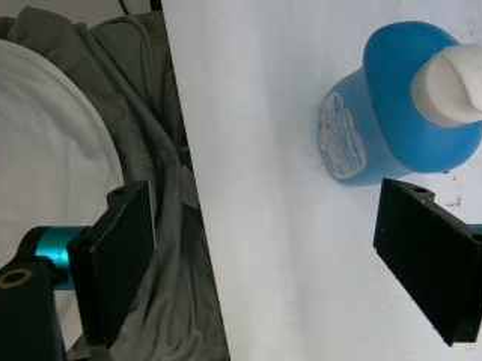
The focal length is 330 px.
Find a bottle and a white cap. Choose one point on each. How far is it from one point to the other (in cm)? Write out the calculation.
Bottle: at (404, 112), depth ≈ 16.1 cm
White cap: at (460, 81), depth ≈ 12.5 cm
Difference in the image plane ≈ 0.5 cm
Depth difference = 16.1 - 12.5 = 3.6 cm
Straight-line distance = √(difference in the image plane² + depth difference²) = √(0.5² + 3.6²) = 3.6 cm
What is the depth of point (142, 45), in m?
0.379
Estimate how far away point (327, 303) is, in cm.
31.4
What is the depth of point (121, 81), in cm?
35.7
